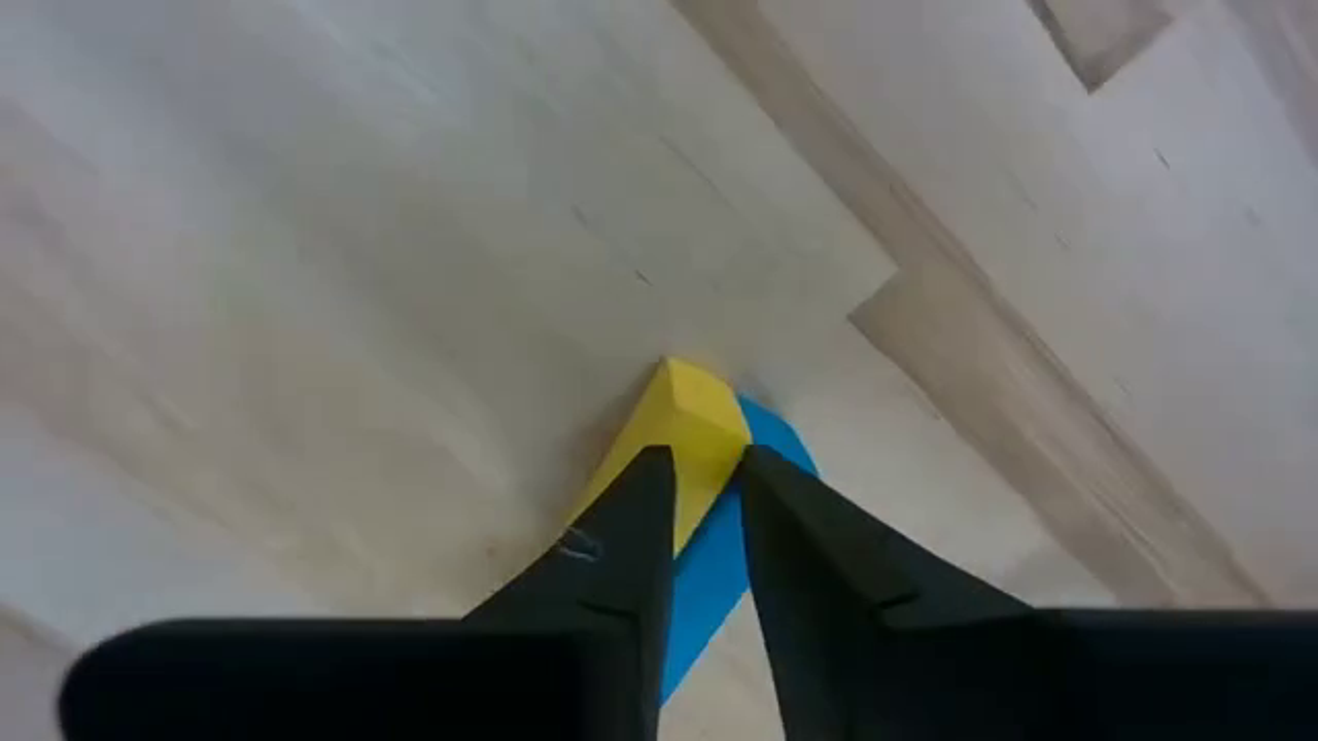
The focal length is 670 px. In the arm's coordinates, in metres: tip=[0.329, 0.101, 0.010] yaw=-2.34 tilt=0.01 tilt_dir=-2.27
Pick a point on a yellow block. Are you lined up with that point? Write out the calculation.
Yellow block: at (688, 418)
Spot straight below the gripper: (720, 469)
Offset right in the picture ≈ -0.006 m
Offset up in the picture ≈ 0.009 m
Picture right, in the arm's axes = (cos(yaw), sin(yaw)) = (cos(-2.34), sin(-2.34)) = (-0.696, -0.718)
Picture up, in the arm's axes = (-sin(yaw), cos(yaw)) = (0.718, -0.696)
Move = offset right * picture right + offset up * picture up = -0.006 * (-0.696, -0.718) + 0.009 * (0.718, -0.696) = (0.011, -0.002) m
Target = tip + move = (0.329, 0.101) + (0.011, -0.002) = (0.340, 0.099) m
Distance to move = sqrt(0.011^2 + (-0.002)^2) = 0.011 m
Lined up (within 0.02 m)? 0.011 < 0.02, so yes
